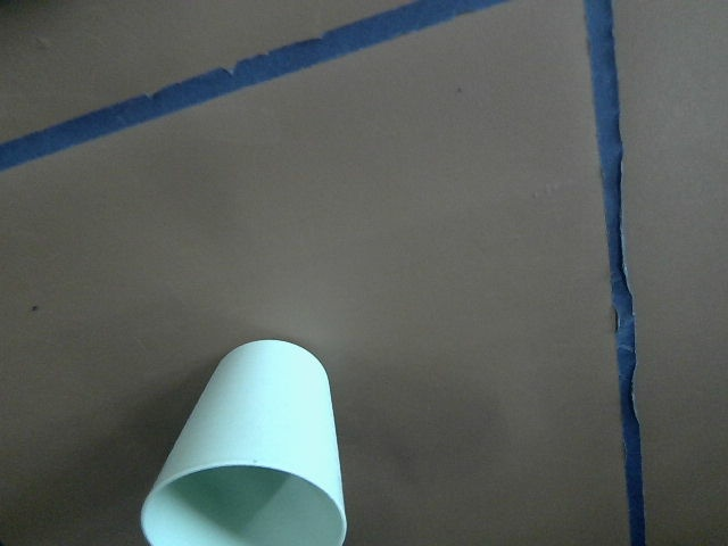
Q1. How far are pixel (199,273) and pixel (315,433) from each other in m?
A1. Just about 0.090 m.

Q2. what is distance of pixel (199,273) to the camera
(in m)
A2. Somewhere near 0.240 m.

Q3. Pixel (567,358) vs pixel (299,56), which is nearer the lens?
A3. Pretty sure it's pixel (299,56).

Q4. Can you measure pixel (299,56) to pixel (468,39) in m?
A4. I'd say 0.062 m.

Q5. What's the depth to pixel (602,313) in m?
A5. Estimated at 0.258 m.

Q6. What's the 3D distance pixel (440,287) to pixel (602,313) in m?
A6. Roughly 0.082 m.

Q7. Which has the larger distance to the camera, pixel (440,287) or pixel (315,433)?
A7. Pixel (440,287) is further away.

